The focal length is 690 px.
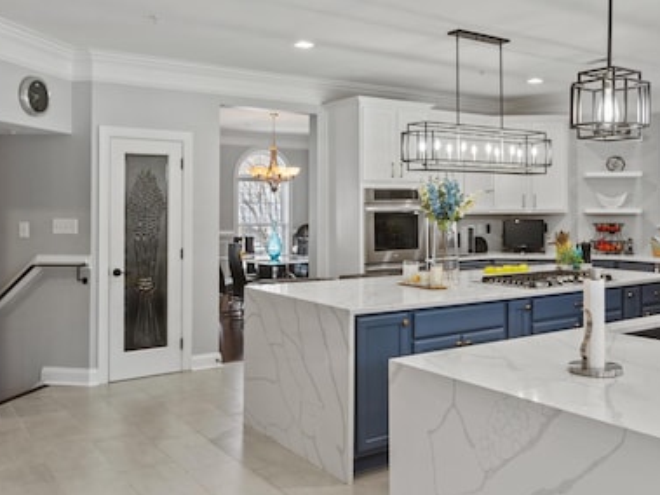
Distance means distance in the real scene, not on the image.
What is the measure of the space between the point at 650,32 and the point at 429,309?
2.78 meters

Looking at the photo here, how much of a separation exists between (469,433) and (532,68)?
4.84m

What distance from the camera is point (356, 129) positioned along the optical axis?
6.38m

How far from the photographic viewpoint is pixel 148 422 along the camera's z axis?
470 centimetres

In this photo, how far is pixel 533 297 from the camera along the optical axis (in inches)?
169

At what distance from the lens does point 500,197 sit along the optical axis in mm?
7625

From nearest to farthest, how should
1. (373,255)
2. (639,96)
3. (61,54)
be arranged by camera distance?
1. (639,96)
2. (61,54)
3. (373,255)

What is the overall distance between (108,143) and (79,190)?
17.5 inches

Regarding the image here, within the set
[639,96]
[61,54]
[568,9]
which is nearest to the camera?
[639,96]

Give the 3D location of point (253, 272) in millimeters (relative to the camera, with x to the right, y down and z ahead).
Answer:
(-1081, 355, 10120)

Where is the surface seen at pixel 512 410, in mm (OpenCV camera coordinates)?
(501, 444, 1875)

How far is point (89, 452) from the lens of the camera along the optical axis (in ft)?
13.7

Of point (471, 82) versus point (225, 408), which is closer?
point (225, 408)

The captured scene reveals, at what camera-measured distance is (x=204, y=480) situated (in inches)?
144

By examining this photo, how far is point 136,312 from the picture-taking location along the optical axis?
5949 mm

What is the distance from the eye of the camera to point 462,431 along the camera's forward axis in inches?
80.4

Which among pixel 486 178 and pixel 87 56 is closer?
pixel 87 56

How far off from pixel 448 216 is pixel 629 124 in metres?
2.13

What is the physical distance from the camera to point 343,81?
664cm

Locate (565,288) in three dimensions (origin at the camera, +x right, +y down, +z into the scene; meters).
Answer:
(1.54, 0.27, 4.42)

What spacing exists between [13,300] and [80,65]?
1989 mm

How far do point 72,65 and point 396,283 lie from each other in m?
3.18

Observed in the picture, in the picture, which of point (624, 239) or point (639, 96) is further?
point (624, 239)
